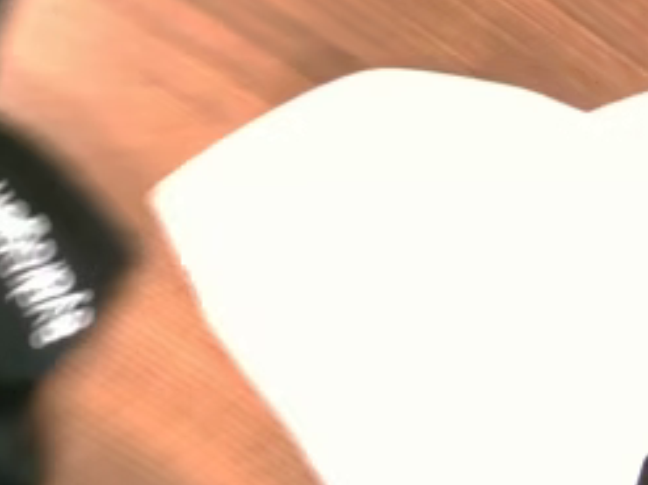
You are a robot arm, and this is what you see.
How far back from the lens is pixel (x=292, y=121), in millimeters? 277 mm
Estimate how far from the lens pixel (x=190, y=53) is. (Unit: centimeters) 26.6 cm
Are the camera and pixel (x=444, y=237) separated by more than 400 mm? no
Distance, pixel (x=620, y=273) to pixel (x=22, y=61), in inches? 8.5 in
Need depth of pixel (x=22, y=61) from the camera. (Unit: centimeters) 25.1 cm
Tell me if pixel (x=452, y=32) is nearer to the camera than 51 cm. yes
